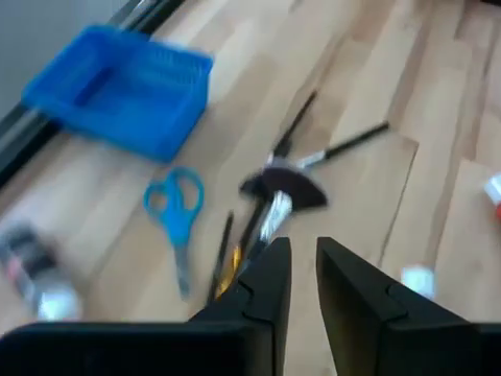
1. Suppose the blue-handled scissors gets nudged to the left in the picture; would it end up more centred? Format: JSON
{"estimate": "no"}
2. Of the left or right border of the picture, which does the blue-handled scissors sit away from? Format: JSON
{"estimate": "right"}
